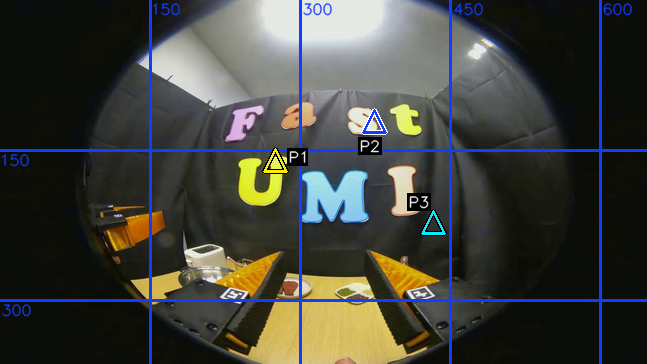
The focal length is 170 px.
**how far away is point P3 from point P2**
Approximately 30.0 inches.

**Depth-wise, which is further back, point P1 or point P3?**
Farther: point P1

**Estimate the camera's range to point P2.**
That's 35.8 inches.

